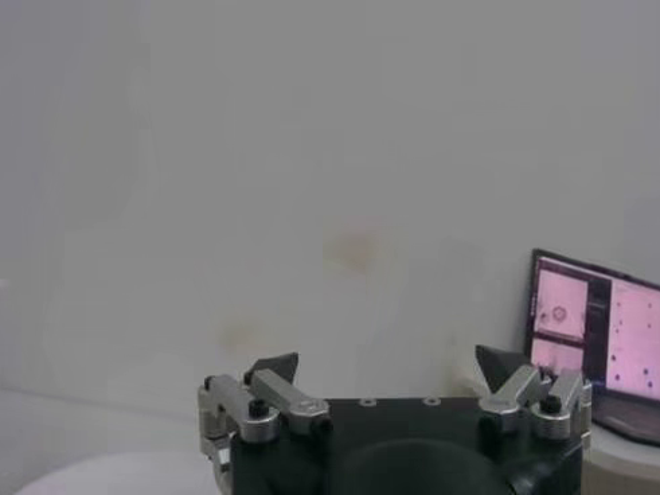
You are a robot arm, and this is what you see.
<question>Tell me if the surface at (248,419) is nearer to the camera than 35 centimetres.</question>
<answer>yes</answer>
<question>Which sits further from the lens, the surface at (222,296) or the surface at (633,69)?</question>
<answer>surface at (633,69)</answer>
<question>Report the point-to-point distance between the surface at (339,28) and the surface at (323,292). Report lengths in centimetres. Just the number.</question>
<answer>46.4</answer>
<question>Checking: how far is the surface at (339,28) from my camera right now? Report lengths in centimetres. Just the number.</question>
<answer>78.9</answer>
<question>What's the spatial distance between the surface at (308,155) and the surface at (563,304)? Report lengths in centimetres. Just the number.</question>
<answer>54.9</answer>
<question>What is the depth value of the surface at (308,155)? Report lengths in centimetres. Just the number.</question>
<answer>76.4</answer>
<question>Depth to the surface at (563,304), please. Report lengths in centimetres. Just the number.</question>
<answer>80.3</answer>
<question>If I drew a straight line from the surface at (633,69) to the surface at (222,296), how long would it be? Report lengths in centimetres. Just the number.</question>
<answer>94.5</answer>
